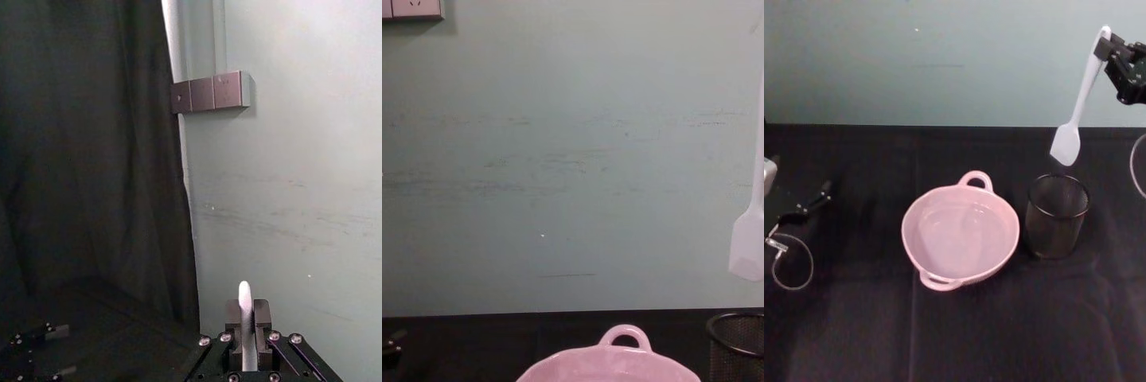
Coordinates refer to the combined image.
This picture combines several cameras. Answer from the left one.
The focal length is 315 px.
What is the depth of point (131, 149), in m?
0.947
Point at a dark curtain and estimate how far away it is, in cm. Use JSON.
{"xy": [75, 158], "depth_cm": 87.1}
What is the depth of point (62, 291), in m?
0.877
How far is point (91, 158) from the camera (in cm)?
89.5
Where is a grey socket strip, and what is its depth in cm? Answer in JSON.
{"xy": [210, 91], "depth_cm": 84.6}
